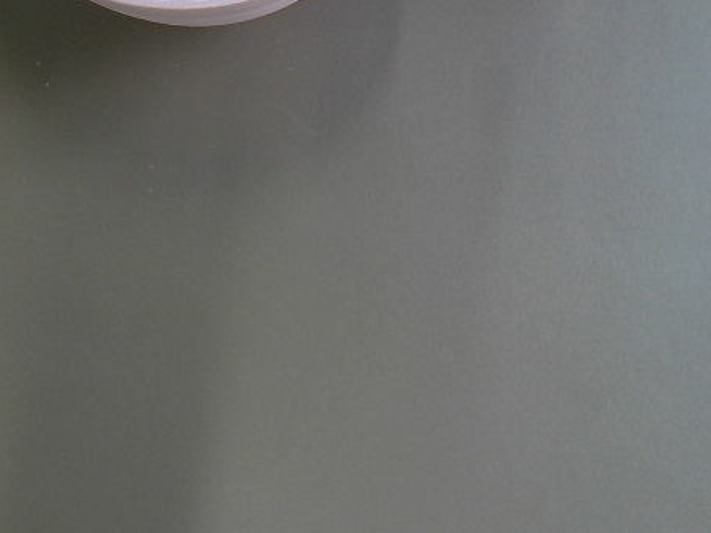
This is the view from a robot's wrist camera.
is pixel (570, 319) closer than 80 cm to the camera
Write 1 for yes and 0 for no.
1

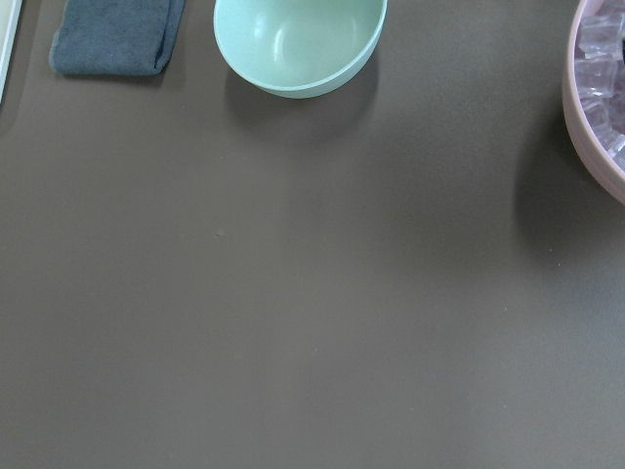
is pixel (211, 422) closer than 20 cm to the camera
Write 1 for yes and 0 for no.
0

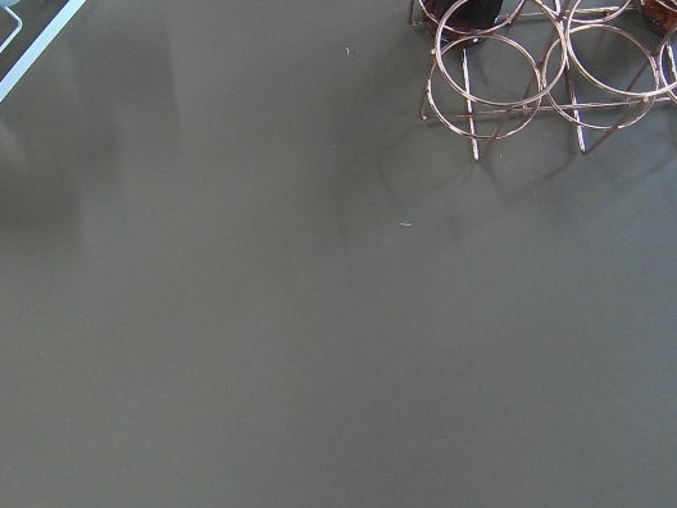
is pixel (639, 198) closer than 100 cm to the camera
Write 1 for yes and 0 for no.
1

